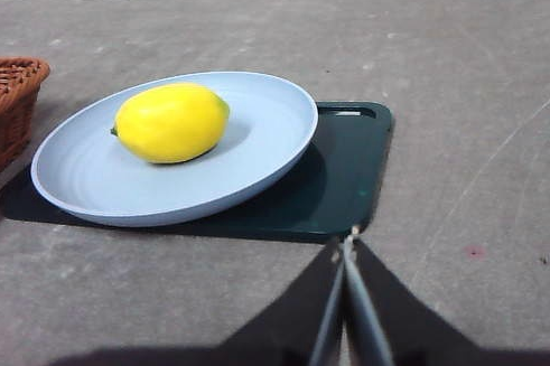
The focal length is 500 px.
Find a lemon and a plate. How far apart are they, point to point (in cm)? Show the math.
Lemon: at (170, 123), depth ≈ 34.2 cm
Plate: at (83, 170), depth ≈ 36.5 cm
Offset in the image plane ≈ 7.8 cm
Depth offset = 36.5 - 34.2 = 2.3 cm
Straight-line distance = √(offset in the image plane² + depth offset²) = √(7.8² + 2.3²) = 8.1 cm
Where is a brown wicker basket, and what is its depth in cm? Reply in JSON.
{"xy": [1, 137], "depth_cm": 38.0}
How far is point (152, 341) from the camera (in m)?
0.254
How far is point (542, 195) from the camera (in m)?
0.323
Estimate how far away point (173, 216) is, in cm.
29.8
